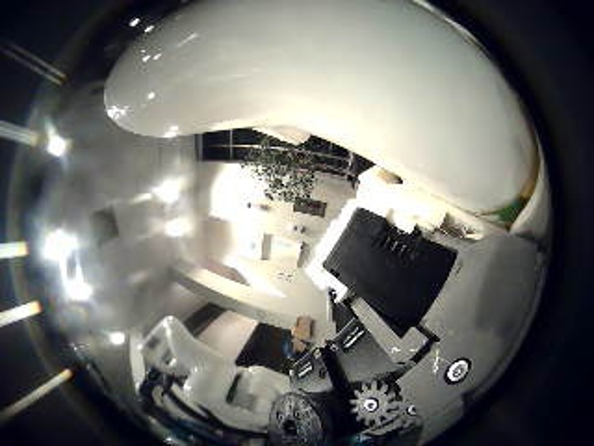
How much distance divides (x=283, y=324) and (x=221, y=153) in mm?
4062

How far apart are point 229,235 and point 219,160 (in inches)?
73.49

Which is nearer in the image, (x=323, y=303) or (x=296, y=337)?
(x=296, y=337)

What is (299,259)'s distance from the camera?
3583 millimetres

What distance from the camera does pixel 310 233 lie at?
321.4 cm

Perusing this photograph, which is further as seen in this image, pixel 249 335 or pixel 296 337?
pixel 249 335

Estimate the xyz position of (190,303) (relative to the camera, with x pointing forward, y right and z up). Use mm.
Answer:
(3142, -3089, -2514)

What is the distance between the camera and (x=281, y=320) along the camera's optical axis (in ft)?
8.181

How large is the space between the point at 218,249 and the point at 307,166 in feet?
10.689

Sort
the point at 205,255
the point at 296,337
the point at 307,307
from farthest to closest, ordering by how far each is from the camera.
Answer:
the point at 205,255, the point at 307,307, the point at 296,337

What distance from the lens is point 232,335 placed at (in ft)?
9.750

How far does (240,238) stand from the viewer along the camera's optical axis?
3.456 m

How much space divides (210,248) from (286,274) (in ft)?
7.470

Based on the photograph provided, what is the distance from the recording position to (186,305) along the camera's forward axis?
2990 millimetres

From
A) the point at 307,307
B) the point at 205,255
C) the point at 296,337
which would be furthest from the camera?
the point at 205,255

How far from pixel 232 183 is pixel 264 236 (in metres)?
1.516

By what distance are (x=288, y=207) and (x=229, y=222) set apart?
5.237 ft

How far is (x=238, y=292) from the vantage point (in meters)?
2.741

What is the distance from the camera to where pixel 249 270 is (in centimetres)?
349.4

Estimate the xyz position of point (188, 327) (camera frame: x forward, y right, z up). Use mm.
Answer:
(2717, -3050, -3131)

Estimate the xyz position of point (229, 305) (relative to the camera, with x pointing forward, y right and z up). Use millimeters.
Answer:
(2686, -1474, -1953)

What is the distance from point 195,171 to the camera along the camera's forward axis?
2.942 m
